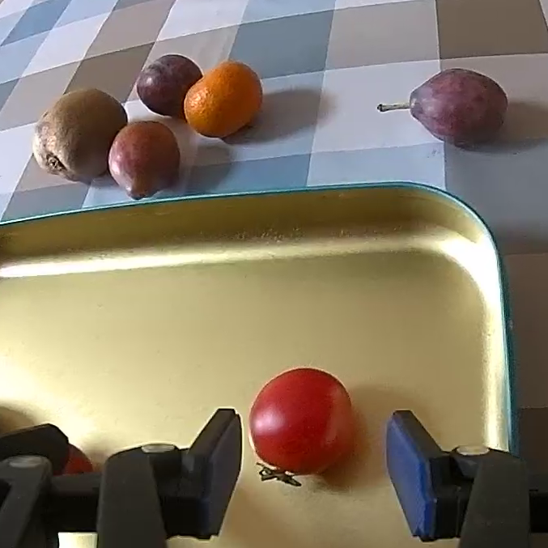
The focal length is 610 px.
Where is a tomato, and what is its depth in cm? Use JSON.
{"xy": [301, 415], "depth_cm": 18.6}
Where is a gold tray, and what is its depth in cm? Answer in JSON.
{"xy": [117, 324], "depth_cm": 25.6}
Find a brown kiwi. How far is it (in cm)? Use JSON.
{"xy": [77, 130], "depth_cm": 28.6}
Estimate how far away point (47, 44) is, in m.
0.437
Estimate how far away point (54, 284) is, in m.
0.277
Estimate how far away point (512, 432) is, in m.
0.158
